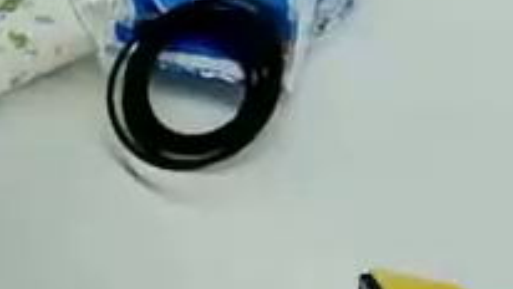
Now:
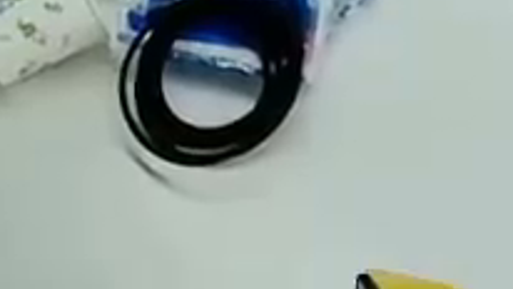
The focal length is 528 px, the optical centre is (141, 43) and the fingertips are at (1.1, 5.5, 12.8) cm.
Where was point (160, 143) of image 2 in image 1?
[147, 149]
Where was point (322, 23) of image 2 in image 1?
[301, 36]
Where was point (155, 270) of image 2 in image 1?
[145, 271]
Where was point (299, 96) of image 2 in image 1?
[279, 105]
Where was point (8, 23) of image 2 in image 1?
[0, 34]
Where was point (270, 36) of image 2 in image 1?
[251, 47]
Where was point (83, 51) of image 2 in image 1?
[73, 61]
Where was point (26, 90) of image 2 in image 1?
[18, 99]
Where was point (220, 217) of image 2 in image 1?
[208, 222]
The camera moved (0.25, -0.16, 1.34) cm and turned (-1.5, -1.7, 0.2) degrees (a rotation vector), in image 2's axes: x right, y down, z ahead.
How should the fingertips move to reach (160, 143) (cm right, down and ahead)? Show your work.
In image 1: (147, 149)
Lens distortion: small
Corrected for the turn = (147, 149) rotated by (1.5, 1.7, -0.2) degrees = (163, 135)
Disparity in y = 135 − 143 = -8 px, too small to triangulate
Estimated depth ≈ 29.5 cm
Right of the camera = (x − centre x) × depth ÷ focal length = (160 − 141) × 29.5 ÷ 528 = 1.1 cm
Down from the camera = (y − centre y) × depth ÷ focal length = (143 − 43) × 29.5 ÷ 528 = 5.6 cm
From the fingertips = (right, down, depth) − fingertips = (1.1, 5.6, 29.5) − (1.1, 5.5, 12.8) = (0.0, 0.1, 16.7) cm
Is that point where the fingertips would close? no
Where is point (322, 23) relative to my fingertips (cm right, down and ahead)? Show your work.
In image 1: (301, 36)
Lens distortion: small
Corrected for the turn = (301, 36) rotated by (1.5, 1.7, -0.2) degrees = (318, 21)
Disparity in x = 318 − 322 = -4 px, too small to triangulate
Estimated depth ≈ 31.6 cm
Right of the camera ≈ 11.3 cm
Down from the camera ≈ -1.3 cm
From the fingertips = (right, down, depth) − fingertips = (11.3, -1.3, 31.6) − (1.1, 5.5, 12.8) = (10.2, -6.8, 18.8) cm
Is that point where the fingertips would close? no
